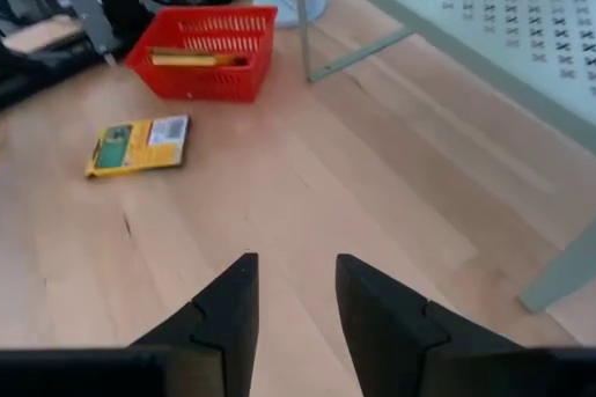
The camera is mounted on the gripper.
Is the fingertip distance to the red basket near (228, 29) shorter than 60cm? yes
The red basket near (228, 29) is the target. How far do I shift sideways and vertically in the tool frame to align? left by 5.9cm, then up by 9.9cm
